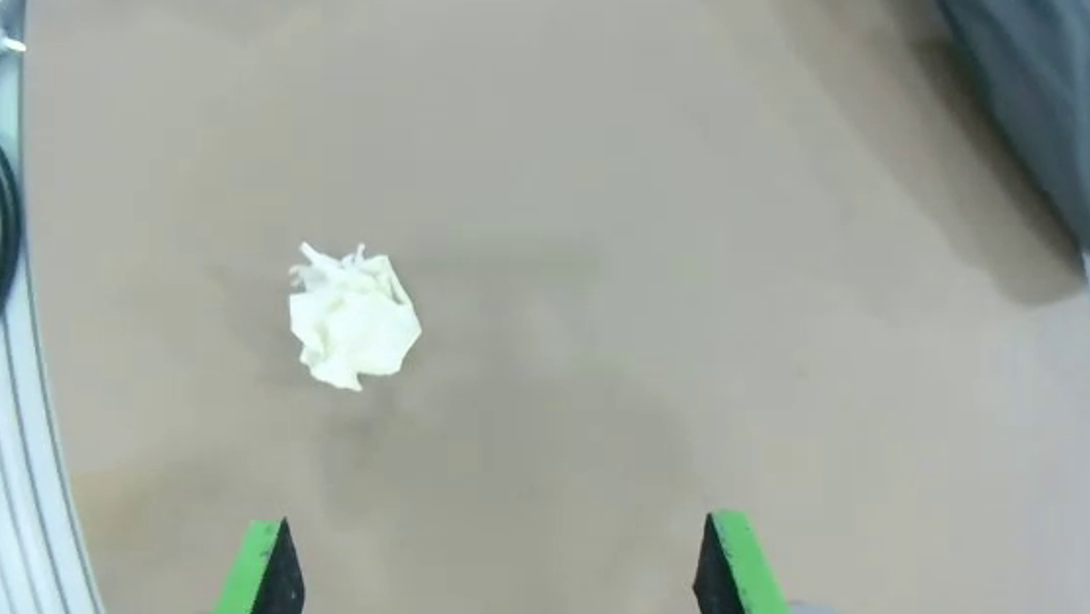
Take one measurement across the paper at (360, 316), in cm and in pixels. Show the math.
Real size ≈ 5.7 cm
Endpoints: (291, 316), (416, 316)
Apparent size = 416 − 291 = 125 px
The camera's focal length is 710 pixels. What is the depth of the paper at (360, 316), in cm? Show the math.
Depth = focal length × real size / apparent size = 710 × 5.7 / 125 = 32.4 cm
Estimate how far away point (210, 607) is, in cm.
31.1
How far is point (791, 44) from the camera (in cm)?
33.2
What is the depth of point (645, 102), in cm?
32.7
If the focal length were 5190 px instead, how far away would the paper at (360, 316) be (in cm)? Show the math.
Depth = focal length × real size / apparent size = 5190 × 5.7 / 125 = 236.7 cm
